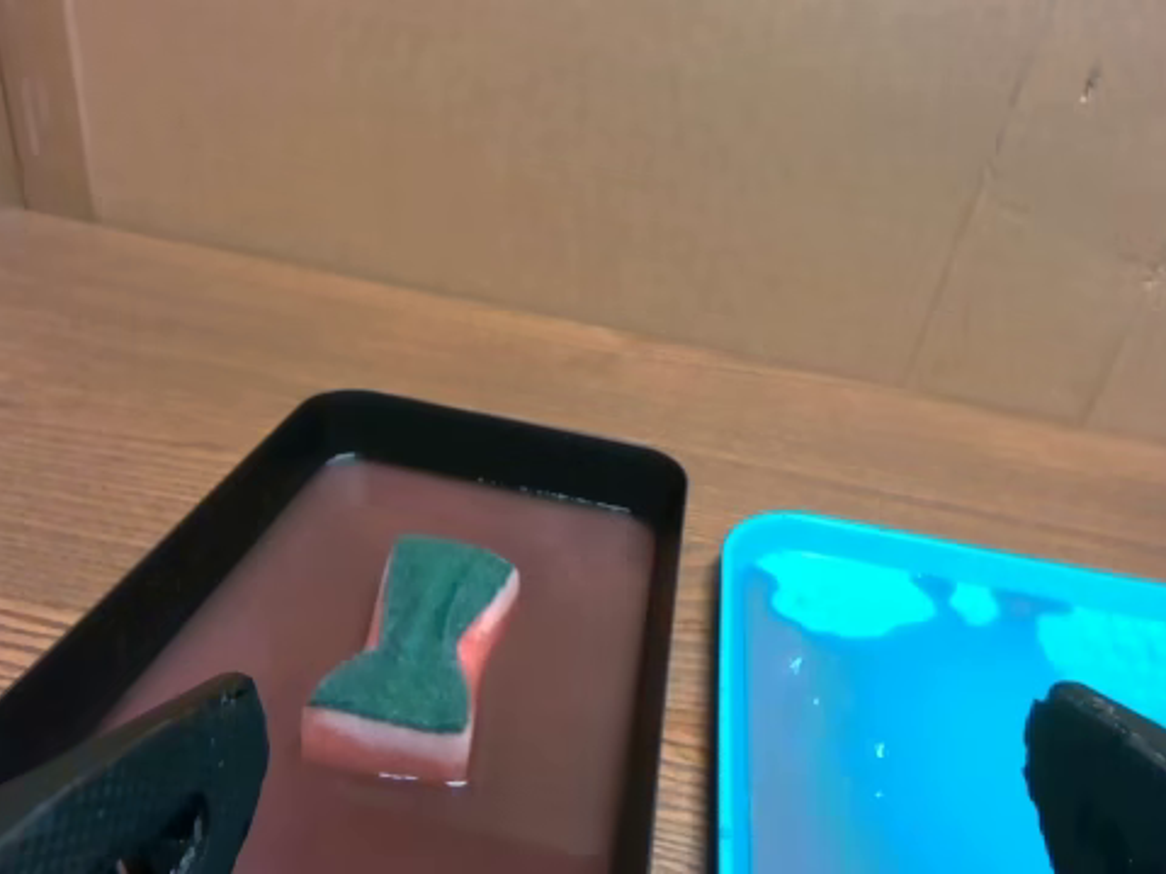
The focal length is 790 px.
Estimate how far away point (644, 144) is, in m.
0.560
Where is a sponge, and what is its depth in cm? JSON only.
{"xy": [389, 707], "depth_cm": 25.2}
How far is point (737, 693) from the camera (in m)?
0.318
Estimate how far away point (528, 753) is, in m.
0.275
